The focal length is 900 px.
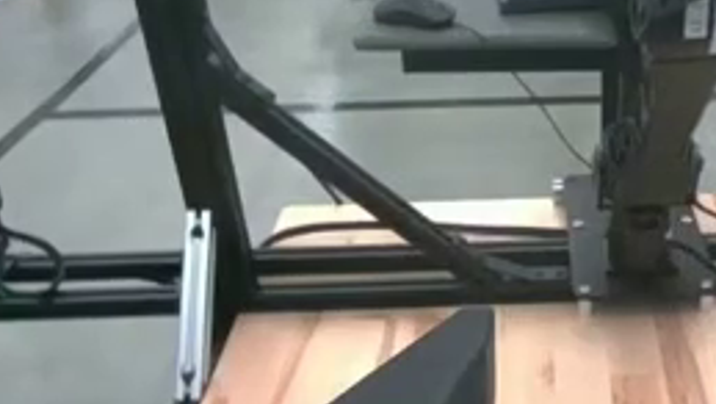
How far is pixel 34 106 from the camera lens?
3547 millimetres

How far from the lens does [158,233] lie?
2664 mm

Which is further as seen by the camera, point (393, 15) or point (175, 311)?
point (393, 15)

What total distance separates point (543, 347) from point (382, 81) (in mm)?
2805

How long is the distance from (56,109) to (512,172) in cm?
172.6

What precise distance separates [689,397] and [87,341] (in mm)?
1902

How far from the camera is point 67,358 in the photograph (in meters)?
2.293

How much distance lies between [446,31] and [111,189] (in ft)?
6.236

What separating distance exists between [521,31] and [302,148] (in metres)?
0.557

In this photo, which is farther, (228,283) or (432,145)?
(432,145)

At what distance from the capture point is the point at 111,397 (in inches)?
84.49

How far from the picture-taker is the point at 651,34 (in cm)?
47.3

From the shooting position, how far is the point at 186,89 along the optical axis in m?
0.734

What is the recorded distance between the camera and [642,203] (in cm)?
70.9

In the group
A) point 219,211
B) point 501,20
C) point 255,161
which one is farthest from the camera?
point 501,20

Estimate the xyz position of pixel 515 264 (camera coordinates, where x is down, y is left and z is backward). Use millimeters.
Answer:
(57, -144, -811)

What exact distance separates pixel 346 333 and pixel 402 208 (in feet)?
0.387

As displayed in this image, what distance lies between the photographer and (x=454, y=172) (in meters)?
2.814

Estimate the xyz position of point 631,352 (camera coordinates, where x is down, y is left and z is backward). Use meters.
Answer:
(0.125, -0.224, -0.713)

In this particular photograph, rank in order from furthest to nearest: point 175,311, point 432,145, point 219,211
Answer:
1. point 432,145
2. point 175,311
3. point 219,211

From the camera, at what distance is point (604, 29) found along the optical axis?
1.183 m

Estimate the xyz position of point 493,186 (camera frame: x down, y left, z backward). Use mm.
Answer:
(-45, -413, -2697)

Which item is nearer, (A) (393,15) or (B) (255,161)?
(B) (255,161)
